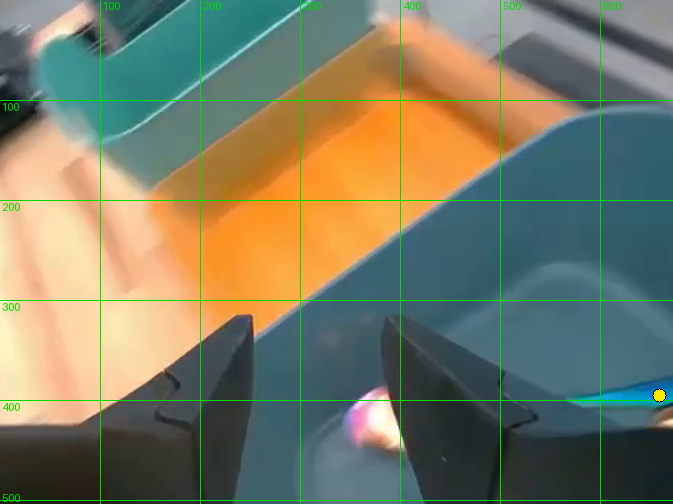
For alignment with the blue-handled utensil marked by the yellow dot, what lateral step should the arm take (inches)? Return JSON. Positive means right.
{"right_in": 7.7}
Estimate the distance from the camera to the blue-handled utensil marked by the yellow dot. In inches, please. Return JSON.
{"estimate_in": 9.7}
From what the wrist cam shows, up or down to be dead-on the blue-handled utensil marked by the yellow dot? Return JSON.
{"estimate": "down"}
